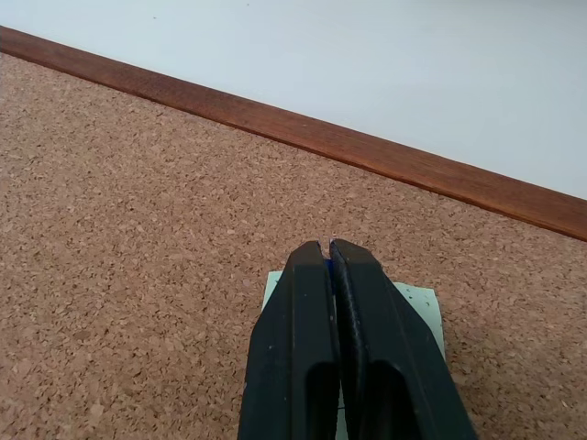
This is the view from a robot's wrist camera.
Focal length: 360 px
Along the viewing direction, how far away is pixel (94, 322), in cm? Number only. 10.2
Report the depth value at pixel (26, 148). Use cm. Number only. 14.5
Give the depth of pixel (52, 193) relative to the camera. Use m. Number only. 0.130
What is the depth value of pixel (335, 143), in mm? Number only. 145
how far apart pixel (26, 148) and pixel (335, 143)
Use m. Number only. 0.126
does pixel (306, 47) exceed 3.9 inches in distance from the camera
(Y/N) Y
